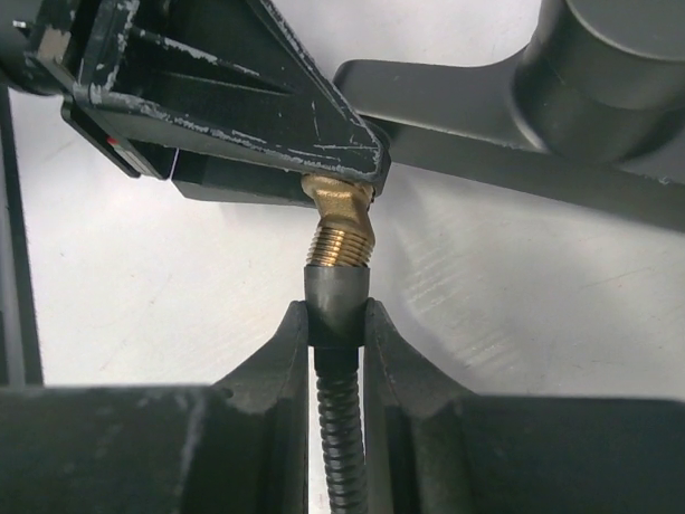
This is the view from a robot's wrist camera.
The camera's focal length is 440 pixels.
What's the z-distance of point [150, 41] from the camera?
Roughly 0.12 m
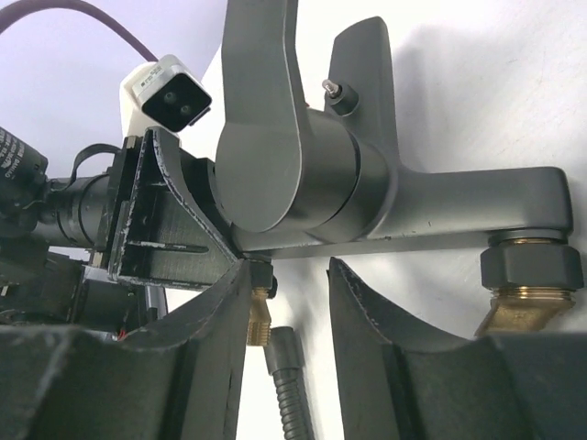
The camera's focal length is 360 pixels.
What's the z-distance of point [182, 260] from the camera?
Roughly 0.21 m
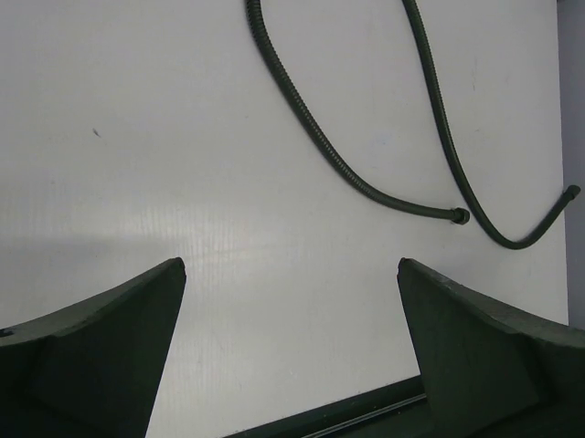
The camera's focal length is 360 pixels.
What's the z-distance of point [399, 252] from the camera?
Roughly 0.46 m
